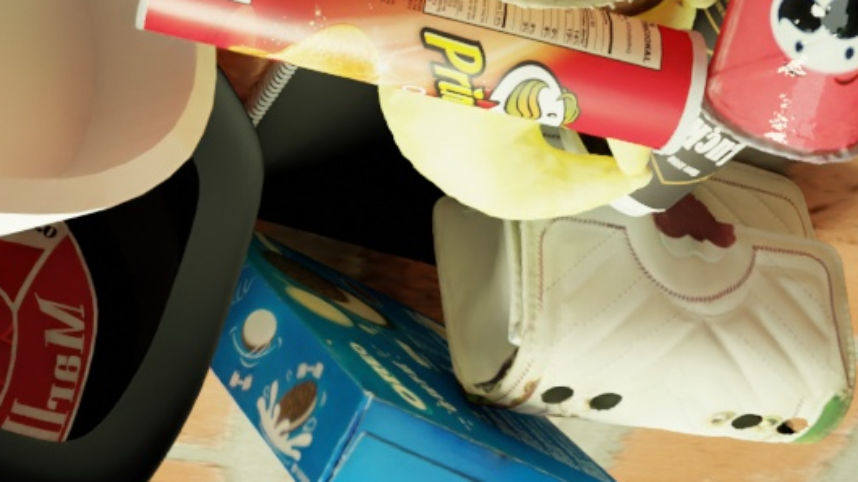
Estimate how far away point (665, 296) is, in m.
0.702
